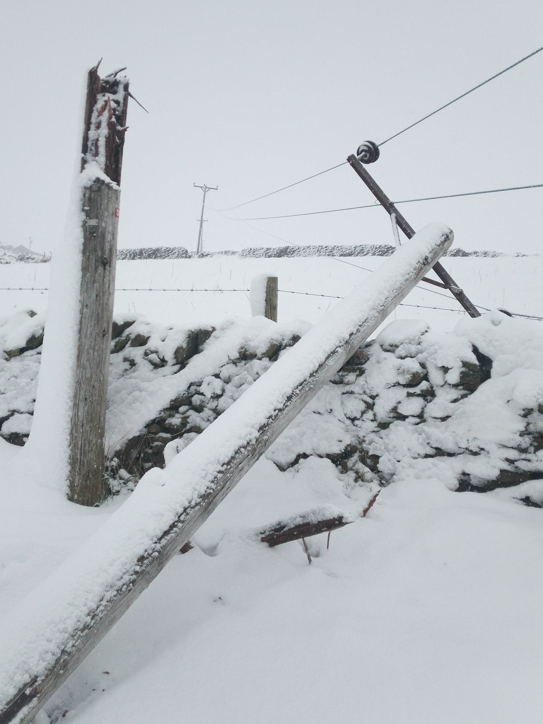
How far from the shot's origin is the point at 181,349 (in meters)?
3.20

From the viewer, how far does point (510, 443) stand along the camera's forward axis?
8.91 feet

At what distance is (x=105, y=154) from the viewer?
262 cm

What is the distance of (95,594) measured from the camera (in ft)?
4.84

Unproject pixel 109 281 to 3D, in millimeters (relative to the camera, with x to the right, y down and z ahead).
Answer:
(-1086, -539, 2673)

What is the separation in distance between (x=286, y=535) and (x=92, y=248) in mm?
2077

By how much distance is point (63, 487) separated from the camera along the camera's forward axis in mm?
2641

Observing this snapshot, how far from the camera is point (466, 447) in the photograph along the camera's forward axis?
281 cm

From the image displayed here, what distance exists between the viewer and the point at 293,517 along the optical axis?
2284 millimetres

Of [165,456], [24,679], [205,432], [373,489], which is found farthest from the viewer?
[373,489]

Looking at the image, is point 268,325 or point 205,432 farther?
point 268,325

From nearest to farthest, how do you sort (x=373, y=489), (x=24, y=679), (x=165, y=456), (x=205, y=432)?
(x=24, y=679) → (x=205, y=432) → (x=165, y=456) → (x=373, y=489)

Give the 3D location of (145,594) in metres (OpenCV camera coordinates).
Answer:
(-0.59, 1.07, 2.01)

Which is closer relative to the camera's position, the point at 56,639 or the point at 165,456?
the point at 56,639

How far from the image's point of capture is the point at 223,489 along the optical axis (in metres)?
1.89

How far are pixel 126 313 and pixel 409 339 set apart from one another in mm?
2207

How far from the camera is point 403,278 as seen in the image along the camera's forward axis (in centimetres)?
292

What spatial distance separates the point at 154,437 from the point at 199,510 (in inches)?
57.6

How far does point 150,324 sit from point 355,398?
170cm

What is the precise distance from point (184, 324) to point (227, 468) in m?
1.69

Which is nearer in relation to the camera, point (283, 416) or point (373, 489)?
point (283, 416)

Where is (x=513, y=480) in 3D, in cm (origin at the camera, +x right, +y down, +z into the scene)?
(148, 71, 274)

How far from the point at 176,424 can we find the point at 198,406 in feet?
0.70
